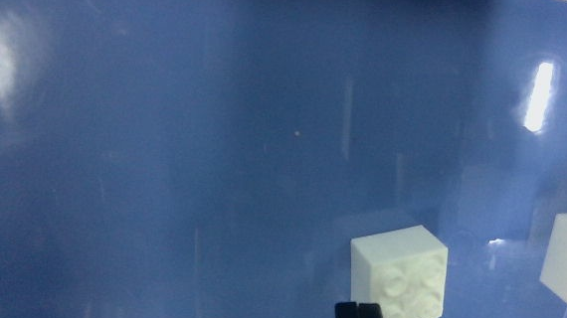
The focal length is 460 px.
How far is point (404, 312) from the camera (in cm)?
17.5
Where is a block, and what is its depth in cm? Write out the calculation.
Location: (399, 266)
Opposite edges: (351, 278), (445, 278)
Size in pixels = 445 - 351 = 94 px
True size: about 3.6 cm
Distance from the camera = focal length * true size / size in pixels = 460 * 3.6 / 94 = 17.6 cm
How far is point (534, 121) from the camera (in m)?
0.192
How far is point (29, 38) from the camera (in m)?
0.122
